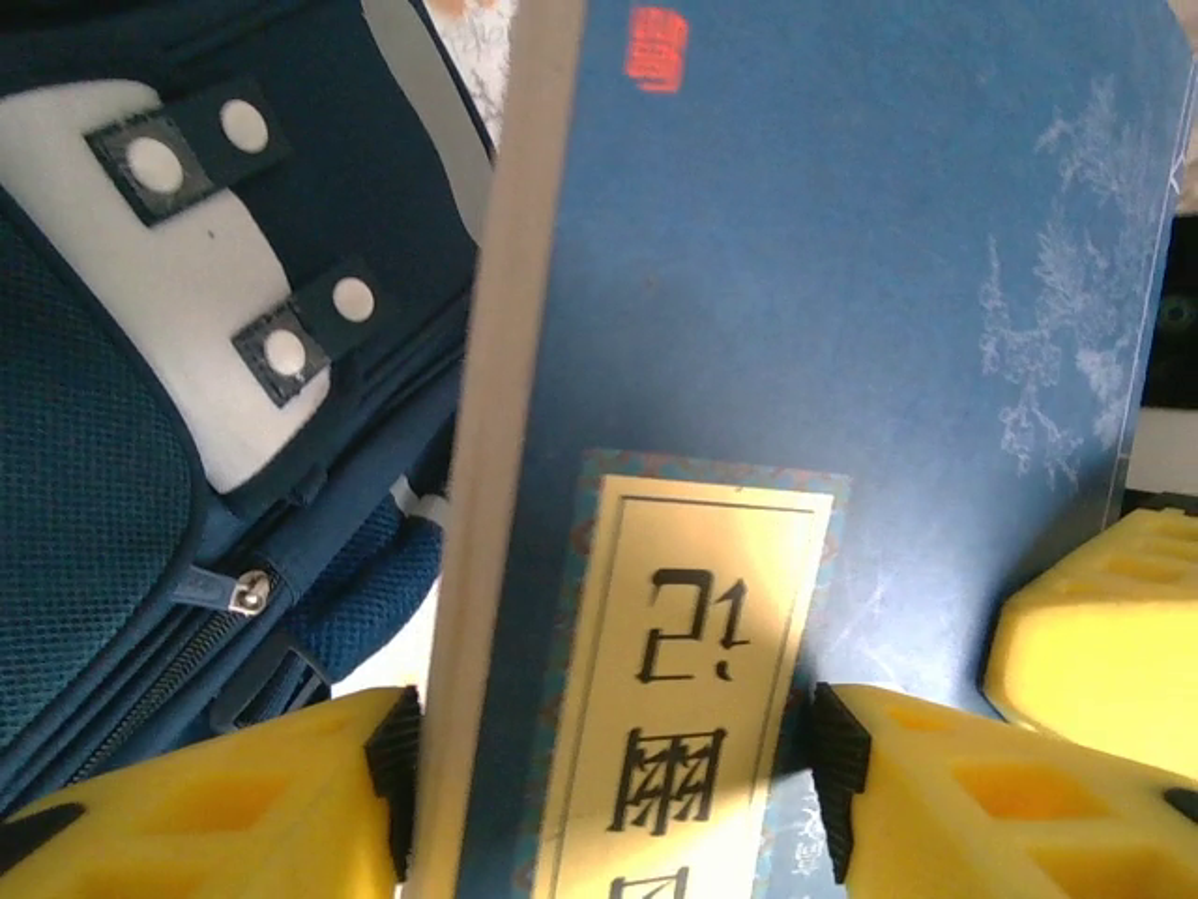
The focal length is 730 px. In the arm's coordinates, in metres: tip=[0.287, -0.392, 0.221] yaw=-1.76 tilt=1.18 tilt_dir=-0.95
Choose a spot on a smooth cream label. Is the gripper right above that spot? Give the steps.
Smooth cream label: pixel (693, 656)
Spot straight below the gripper: (619, 717)
Offset right in the picture ≈ -0.011 m (as if seen from straight overhead; perspective puts the point's pixel right of the landing spot)
Offset up in the picture ≈ 0.007 m
Picture right, in the arm's axes = (cos(yaw), sin(yaw)) = (cos(-1.76), sin(-1.76)) = (-0.188, -0.982)
Picture up, in the arm's axes = (-sin(yaw), cos(yaw)) = (0.982, -0.188)
Move = offset right × picture right + offset up × picture up = -0.011 × (-0.188, -0.982) + 0.007 × (0.982, -0.188) = (0.009, 0.009) m
Goal = tip + move = (0.287, -0.392) + (0.009, 0.009) = (0.296, -0.383) m
Distance to move = √(0.009² + 0.009²) = 0.013 m
Lined up (within 0.02 m)? 0.013 < 0.02, so yes
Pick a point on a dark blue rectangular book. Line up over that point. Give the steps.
Dark blue rectangular book: pixel (843, 281)
Spot straight below the gripper: (619, 717)
Offset right in the picture ≈ -0.011 m (as if seen from straight overhead; perspective puts the point's pixel right of the landing spot)
Offset up in the picture ≈ 0.047 m
Picture right, in the arm's axes = (cos(yaw), sin(yaw)) = (cos(-1.76), sin(-1.76)) = (-0.188, -0.982)
Picture up, in the arm's axes = (-sin(yaw), cos(yaw)) = (0.982, -0.188)
Move = offset right × picture right + offset up × picture up = -0.011 × (-0.188, -0.982) + 0.047 × (0.982, -0.188) = (0.048, 0.002) m
Goal = tip + move = (0.287, -0.392) + (0.048, 0.002) = (0.335, -0.390) m
Distance to move = √(0.048² + 0.002²) = 0.048 m
Already lined up (within 0.02 m)? 0.048 ≥ 0.02, so no
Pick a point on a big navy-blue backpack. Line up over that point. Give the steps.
Big navy-blue backpack: pixel (113, 544)
Spot straight below the gripper: (619, 717)
Offset right in the picture ≈ -0.003 m
Offset up in the picture ≈ 0.034 m
Picture right, in the arm's axes = (cos(yaw), sin(yaw)) = (cos(-1.76), sin(-1.76)) = (-0.188, -0.982)
Picture up, in the arm's axes = (-sin(yaw), cos(yaw)) = (0.982, -0.188)
Move = offset right × picture right + offset up × picture up = -0.003 × (-0.188, -0.982) + 0.034 × (0.982, -0.188) = (0.034, -0.003) m
Goal = tip + move = (0.287, -0.392) + (0.034, -0.003) = (0.321, -0.395) m
Distance to move = √(0.034² + (-0.003)²) = 0.034 m
Already lined up (within 0.02 m)? 0.034 ≥ 0.02, so no
